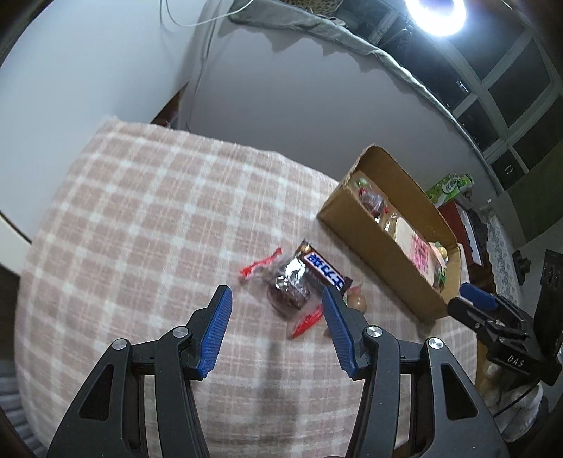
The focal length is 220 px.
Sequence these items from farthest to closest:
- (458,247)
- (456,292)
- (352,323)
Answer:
(458,247) → (456,292) → (352,323)

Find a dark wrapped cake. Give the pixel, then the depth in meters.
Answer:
(289, 286), 0.188 meters

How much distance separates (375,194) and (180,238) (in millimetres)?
248

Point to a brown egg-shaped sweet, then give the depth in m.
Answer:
(358, 301), 0.214 m

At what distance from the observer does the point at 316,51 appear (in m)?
0.427

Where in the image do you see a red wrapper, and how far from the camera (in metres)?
(307, 322), 0.191 metres

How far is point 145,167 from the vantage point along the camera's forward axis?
0.676ft

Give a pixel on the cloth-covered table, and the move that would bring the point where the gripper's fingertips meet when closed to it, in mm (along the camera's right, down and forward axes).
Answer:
(141, 211), offset (-137, -57, 55)

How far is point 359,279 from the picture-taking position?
0.834 feet

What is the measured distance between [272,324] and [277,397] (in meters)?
0.073

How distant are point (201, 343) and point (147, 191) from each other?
18.8 centimetres

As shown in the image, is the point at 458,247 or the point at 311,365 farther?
the point at 458,247

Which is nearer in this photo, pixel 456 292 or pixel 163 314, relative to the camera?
pixel 163 314

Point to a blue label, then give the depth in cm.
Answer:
(323, 268), 21.5 cm

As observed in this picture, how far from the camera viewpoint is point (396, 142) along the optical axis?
26.05 inches

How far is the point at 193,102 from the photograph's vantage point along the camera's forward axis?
1.920 ft

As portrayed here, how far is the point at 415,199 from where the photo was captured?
321 millimetres

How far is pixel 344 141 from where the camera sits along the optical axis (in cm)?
69.9

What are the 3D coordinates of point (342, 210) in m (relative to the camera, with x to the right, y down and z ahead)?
(0.072, -0.027, 0.235)

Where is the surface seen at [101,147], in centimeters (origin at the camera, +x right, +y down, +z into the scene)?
(-22.3, -10.9, 18.9)

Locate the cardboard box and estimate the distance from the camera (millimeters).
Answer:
(369, 239), 234 millimeters

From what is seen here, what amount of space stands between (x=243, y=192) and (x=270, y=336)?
15.6 cm

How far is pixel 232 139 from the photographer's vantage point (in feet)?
2.385
